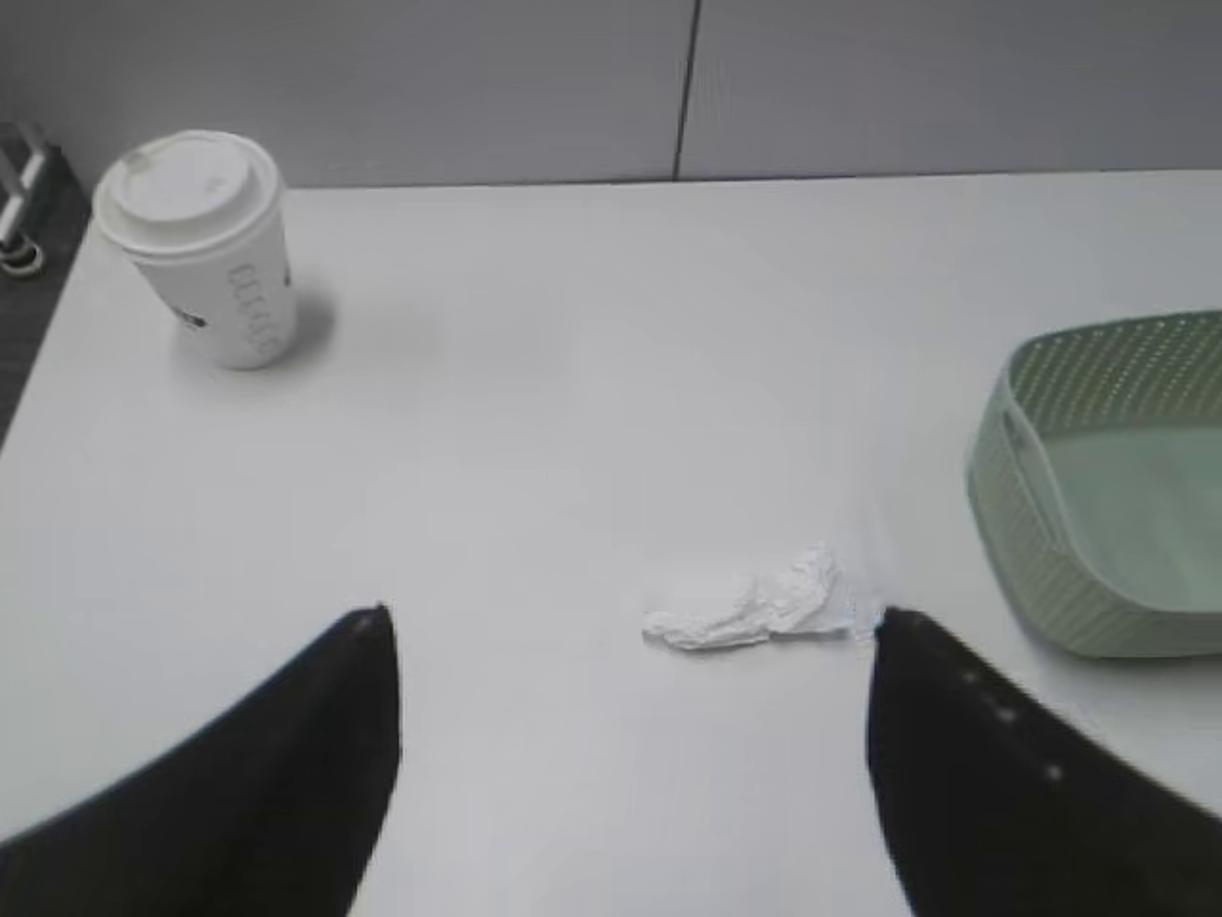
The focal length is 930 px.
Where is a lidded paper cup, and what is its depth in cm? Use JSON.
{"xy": [205, 245], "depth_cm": 44.7}
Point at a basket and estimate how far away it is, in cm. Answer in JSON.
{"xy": [1108, 490], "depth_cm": 51.5}
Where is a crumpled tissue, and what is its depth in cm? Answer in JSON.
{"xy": [755, 602], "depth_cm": 46.4}
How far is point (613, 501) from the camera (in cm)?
50.8
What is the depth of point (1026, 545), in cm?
44.2
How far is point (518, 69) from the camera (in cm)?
56.5
